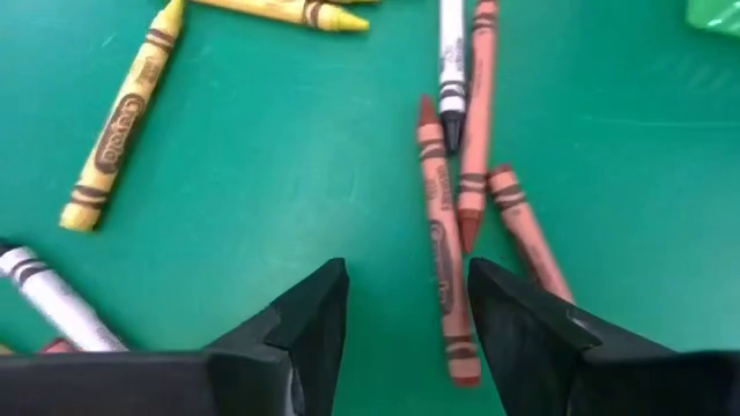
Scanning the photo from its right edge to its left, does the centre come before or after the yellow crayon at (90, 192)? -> before
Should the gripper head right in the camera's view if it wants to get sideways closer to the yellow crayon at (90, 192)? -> no
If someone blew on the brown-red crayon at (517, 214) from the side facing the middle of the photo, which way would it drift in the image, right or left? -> right
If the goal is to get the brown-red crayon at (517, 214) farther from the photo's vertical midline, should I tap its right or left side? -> left
